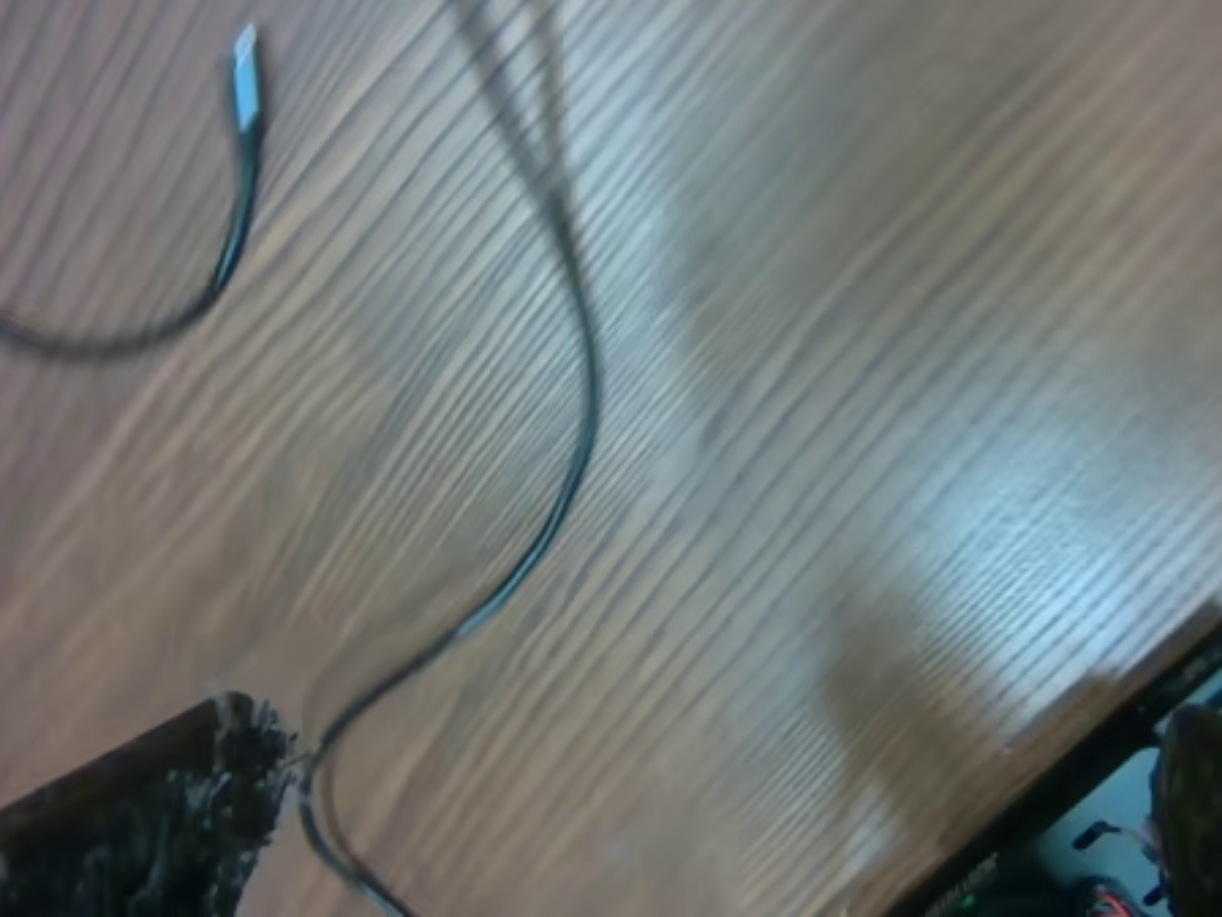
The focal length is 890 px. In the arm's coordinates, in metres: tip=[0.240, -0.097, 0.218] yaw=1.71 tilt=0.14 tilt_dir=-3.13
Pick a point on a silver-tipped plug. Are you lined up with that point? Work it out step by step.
Silver-tipped plug: pixel (243, 55)
Where the gripper would land: (723, 337)
Error right in the image ≈ -0.158 m
Error up in the image ≈ 0.095 m
Image right, in the arm's axes = (cos(yaw), sin(yaw)) = (cos(1.71), sin(1.71)) = (-0.139, 0.990)
Image up, in the arm's axes = (-sin(yaw), cos(yaw)) = (-0.990, -0.139)
Move = error right × image right + error up × image up = -0.158 × (-0.139, 0.990) + 0.095 × (-0.990, -0.139) = (-0.072, -0.170) m
New position = tip + move = (0.240, -0.097) + (-0.072, -0.170) = (0.168, -0.267) m
Length of the move = √((-0.072)² + (-0.170)²) = 0.185 m
Lined up (within 0.02 m)? 0.185 ≥ 0.02, so no
